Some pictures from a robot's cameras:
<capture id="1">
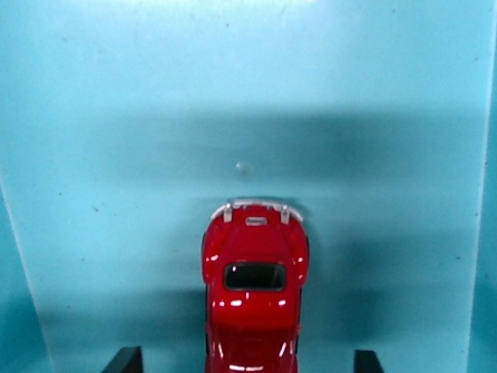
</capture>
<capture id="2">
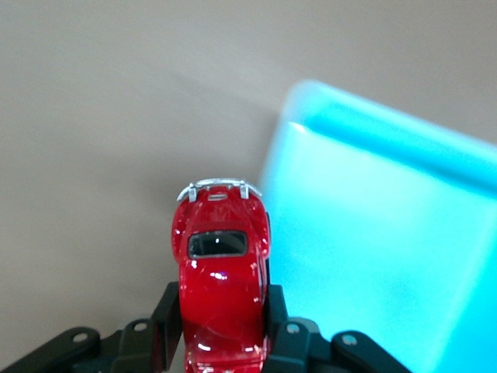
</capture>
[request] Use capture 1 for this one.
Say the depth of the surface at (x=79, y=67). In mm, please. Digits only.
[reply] 187
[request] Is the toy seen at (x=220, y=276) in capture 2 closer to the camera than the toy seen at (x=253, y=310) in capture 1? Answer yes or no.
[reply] Yes
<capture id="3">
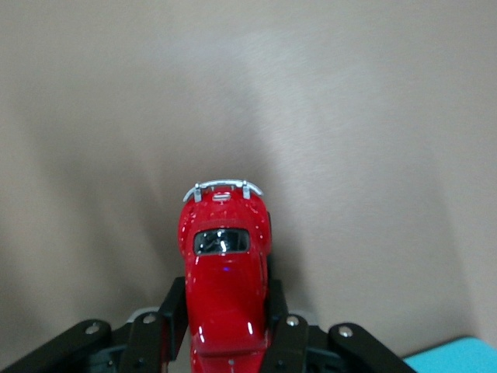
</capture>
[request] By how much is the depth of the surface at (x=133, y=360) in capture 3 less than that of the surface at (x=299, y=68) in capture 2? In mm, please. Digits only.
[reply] 190
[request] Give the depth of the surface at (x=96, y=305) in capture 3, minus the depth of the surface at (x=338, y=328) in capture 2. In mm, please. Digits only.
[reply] -143
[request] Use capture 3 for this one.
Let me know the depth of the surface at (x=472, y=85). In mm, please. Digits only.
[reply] 166
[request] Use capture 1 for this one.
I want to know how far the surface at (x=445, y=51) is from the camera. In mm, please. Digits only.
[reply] 180
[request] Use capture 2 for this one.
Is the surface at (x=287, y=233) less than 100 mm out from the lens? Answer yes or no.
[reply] No
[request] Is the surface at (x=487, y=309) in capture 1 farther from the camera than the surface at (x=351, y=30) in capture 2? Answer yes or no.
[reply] No
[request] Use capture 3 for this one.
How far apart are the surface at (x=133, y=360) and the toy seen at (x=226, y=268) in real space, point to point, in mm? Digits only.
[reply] 50
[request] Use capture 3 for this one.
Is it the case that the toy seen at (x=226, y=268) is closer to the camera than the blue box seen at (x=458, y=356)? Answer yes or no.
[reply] Yes
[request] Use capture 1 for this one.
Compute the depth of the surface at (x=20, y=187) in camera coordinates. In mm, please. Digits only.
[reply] 201
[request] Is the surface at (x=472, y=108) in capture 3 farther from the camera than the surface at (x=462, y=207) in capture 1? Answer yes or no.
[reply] No
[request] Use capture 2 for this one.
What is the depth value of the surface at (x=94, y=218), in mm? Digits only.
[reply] 292
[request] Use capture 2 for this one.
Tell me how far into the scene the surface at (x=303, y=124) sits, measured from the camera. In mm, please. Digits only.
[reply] 286
